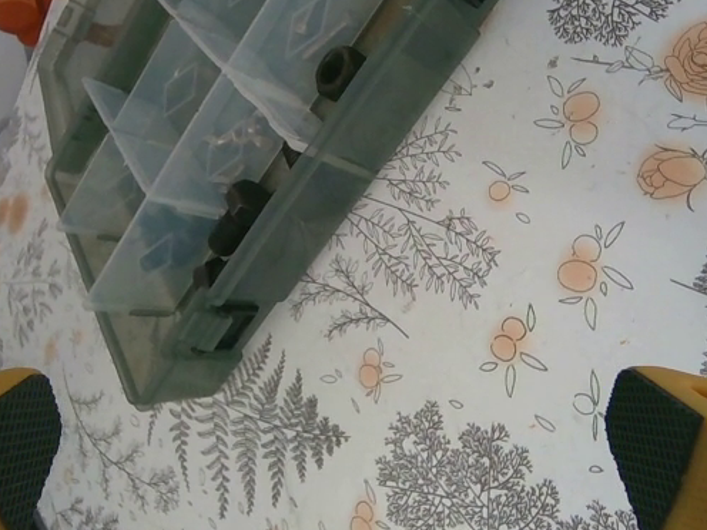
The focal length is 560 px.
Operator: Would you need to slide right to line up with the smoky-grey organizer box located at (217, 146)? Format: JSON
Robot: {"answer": false}
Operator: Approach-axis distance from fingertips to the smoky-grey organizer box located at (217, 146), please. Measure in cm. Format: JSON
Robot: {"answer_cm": 19}
